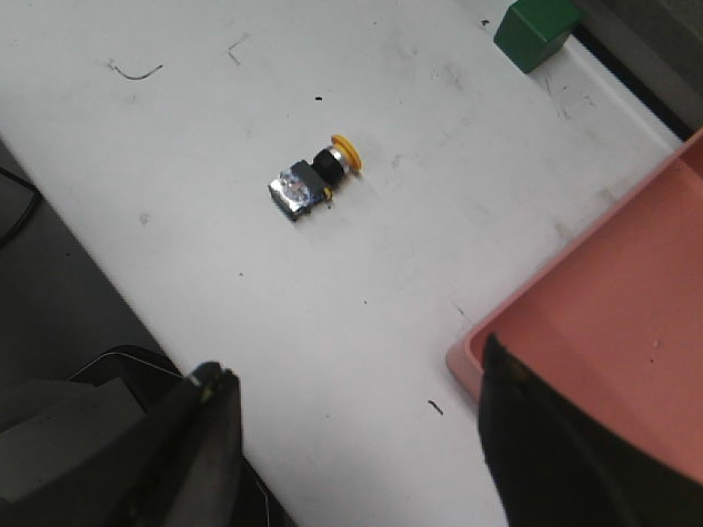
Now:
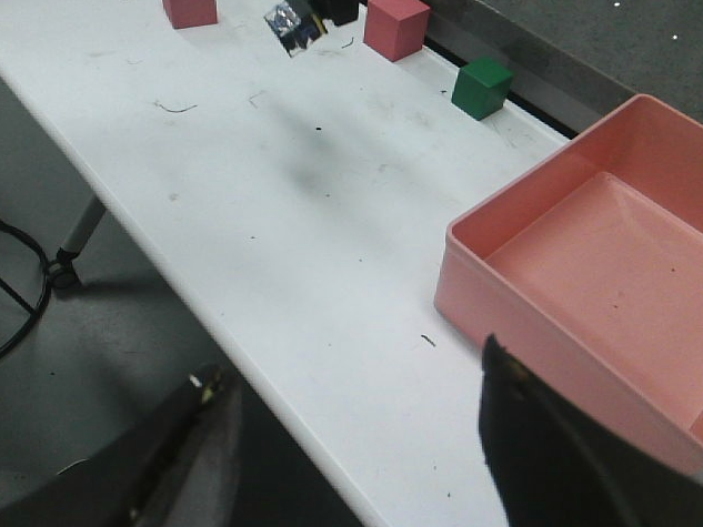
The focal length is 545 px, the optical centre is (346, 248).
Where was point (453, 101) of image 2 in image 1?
[496, 41]
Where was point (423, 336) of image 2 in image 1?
[431, 402]
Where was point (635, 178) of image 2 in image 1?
out of view
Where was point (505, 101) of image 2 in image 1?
[566, 38]
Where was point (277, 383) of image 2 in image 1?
[271, 466]
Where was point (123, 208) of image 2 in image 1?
[87, 237]
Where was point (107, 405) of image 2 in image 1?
hidden
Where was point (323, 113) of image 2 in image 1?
[325, 70]
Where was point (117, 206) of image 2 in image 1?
[80, 234]
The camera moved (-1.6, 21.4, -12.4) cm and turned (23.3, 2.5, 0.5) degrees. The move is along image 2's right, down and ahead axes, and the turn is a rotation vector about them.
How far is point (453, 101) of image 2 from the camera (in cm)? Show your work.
Match in image 1: (496, 41)
Lens distortion: small
Without the rotation = (496, 41) rotated by (-23.3, -2.5, -0.5) degrees = (461, 272)
Disparity in y = 272 − 101 = 171 px
Pixels from centre = 272 − 248 = 24 px
Depth = (focal length × move down − pixels from centre × move ahead) ÷ disparity = (545 × 21.4 − 24 × (-12.4)) ÷ 171 = (11663 − (-297.6)) ÷ 171 = 11960.6 ÷ 171 = 69.9 cm
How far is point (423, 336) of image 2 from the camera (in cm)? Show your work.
Match in image 1: (431, 402)
Lens distortion: small
Without the rotation = (431, 402) rotated by (-23.3, -2.5, -0.5) degrees = (426, 687)
Disparity in y = 687 − 336 = 351 px
Pixels from centre = 687 − 248 = 439 px
Depth = (focal length × move down − pixels from centre × move ahead) ÷ disparity = (545 × 21.4 − 439 × (-12.4)) ÷ 351 = (11663 − (-5443.6)) ÷ 351 = 17106.6 ÷ 351 = 48.7 cm
